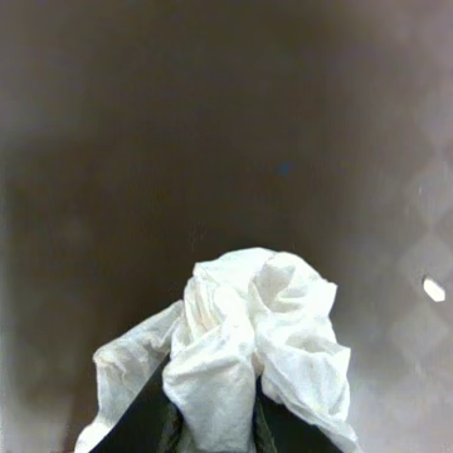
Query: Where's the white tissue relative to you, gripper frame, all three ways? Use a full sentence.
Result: The end effector reaches the white tissue with its fingertips after moving 15mm right, 19mm up and 1mm back.
